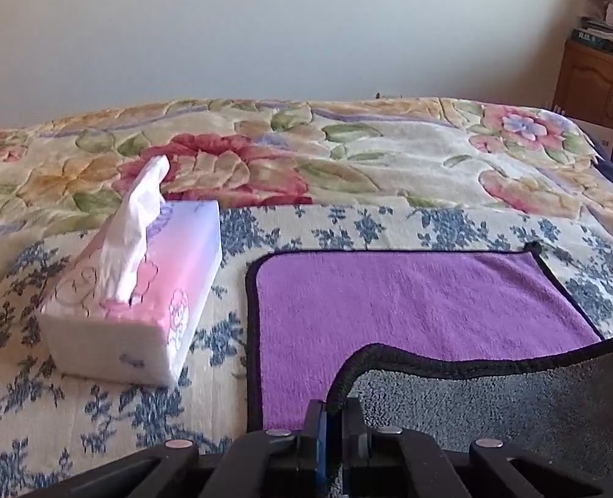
Find the distance between the purple towel seen at (406, 304) and the camera. No need to be exact.
The camera is 34 centimetres from the purple towel seen at (406, 304).

Is it pixel (77, 234) or the bed seen at (395, 148) that's closer to the camera?
Pixel (77, 234).

how far past pixel (143, 267) is pixel (53, 44), depth-wise
No need to be exact.
98 centimetres farther.

distance from camera to pixel (260, 184)? No need to be exact.
That's 55 centimetres.

